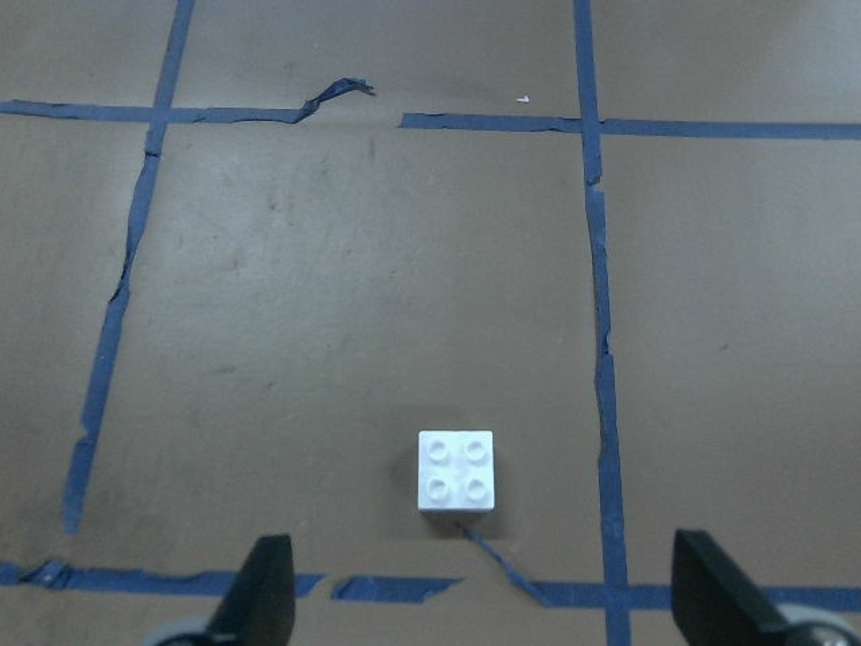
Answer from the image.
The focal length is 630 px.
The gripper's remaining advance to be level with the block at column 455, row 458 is 103 millimeters.
